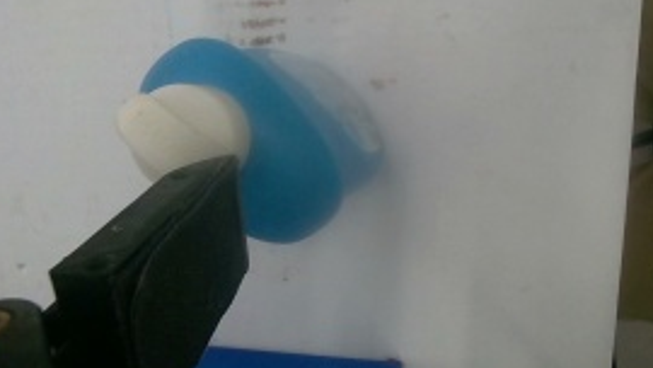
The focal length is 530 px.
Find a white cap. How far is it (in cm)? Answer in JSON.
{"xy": [182, 127], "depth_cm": 14.9}
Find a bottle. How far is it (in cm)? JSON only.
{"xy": [250, 102], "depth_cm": 17.0}
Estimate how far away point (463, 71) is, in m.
0.34
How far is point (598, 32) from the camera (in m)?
0.33
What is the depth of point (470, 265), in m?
0.35
